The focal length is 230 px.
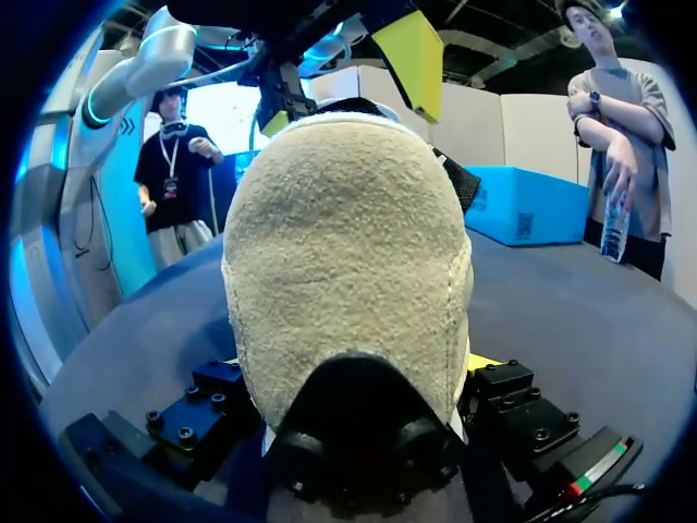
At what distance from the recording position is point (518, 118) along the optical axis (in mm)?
1512

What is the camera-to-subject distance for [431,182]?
56mm

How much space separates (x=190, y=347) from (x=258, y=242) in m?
0.162

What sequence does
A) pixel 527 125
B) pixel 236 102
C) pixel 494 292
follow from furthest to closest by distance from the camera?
pixel 527 125, pixel 236 102, pixel 494 292

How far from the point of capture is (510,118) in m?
1.599

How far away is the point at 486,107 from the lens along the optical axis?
5.365ft

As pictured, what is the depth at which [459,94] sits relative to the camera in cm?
159.8

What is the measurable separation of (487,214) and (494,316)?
0.301m

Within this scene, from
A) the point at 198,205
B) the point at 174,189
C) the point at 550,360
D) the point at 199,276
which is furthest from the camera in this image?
the point at 198,205

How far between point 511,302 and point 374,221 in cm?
20.1

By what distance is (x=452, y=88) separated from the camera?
5.189 feet

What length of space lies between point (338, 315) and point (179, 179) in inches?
52.91

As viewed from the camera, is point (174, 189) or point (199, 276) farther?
point (174, 189)

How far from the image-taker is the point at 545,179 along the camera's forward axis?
304 mm

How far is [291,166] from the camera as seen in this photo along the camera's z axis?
52 millimetres

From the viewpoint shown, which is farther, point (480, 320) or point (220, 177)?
point (220, 177)

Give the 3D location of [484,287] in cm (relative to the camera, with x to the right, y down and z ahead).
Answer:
(13.0, 2.0, 22.3)

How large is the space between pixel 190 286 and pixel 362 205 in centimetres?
31.3

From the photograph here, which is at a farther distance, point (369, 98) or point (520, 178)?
point (369, 98)

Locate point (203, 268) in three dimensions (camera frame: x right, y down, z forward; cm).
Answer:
(-26.6, 0.1, 31.2)

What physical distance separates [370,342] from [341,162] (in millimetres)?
44

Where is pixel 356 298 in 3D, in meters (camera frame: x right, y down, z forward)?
(-0.002, 0.007, 0.053)

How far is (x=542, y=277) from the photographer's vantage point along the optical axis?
9.07 inches
